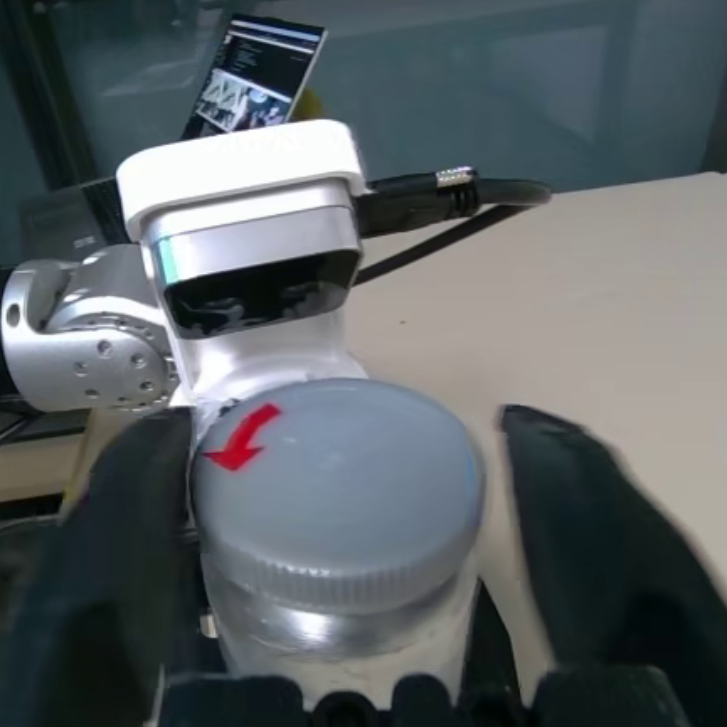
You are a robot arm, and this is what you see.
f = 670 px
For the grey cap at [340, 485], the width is five centimetres.
